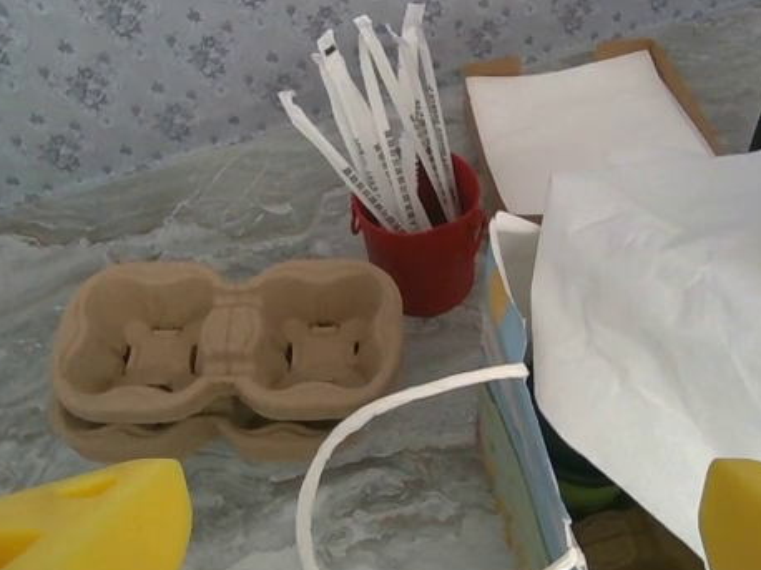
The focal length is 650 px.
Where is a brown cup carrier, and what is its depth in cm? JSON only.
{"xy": [176, 358], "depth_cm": 43.7}
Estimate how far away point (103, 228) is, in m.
0.65
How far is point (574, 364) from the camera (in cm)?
25.1
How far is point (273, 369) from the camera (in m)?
0.42
